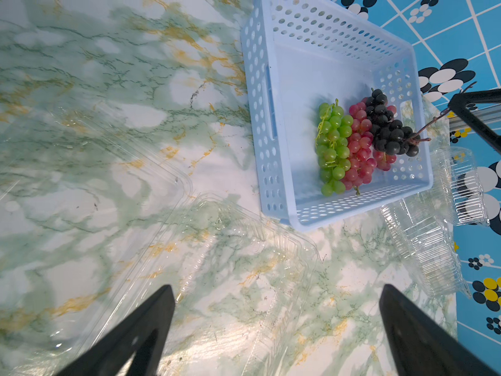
The light-blue basket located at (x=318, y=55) lies roughly 37.5 cm from the fingertips.
